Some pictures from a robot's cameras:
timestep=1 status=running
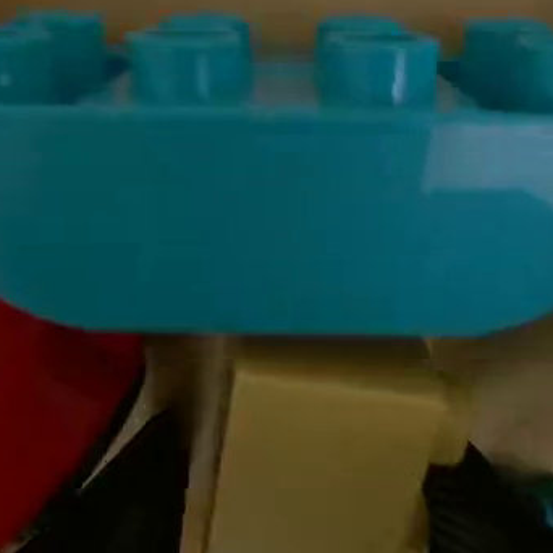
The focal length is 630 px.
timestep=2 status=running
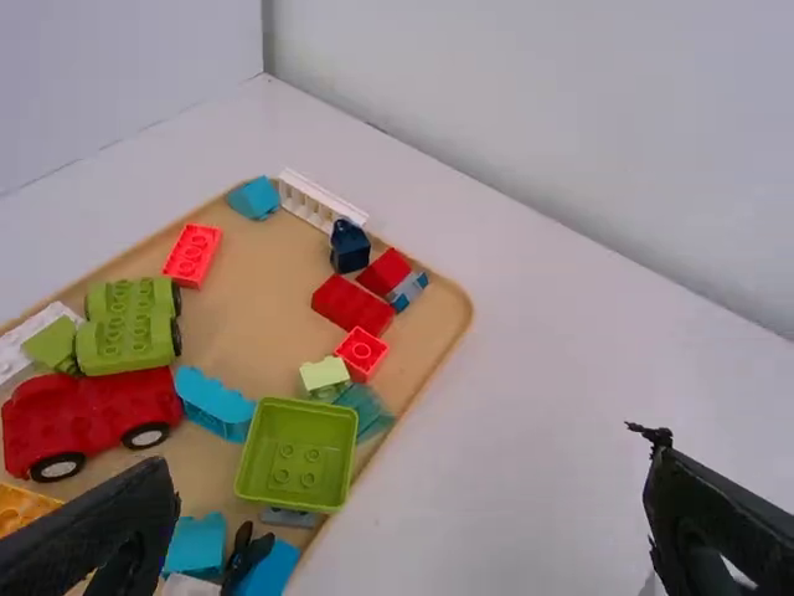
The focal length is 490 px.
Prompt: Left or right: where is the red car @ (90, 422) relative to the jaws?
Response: left

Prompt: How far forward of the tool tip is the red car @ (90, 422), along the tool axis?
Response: 16.1 cm

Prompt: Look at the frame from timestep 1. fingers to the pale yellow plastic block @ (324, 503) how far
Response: 3.2 cm

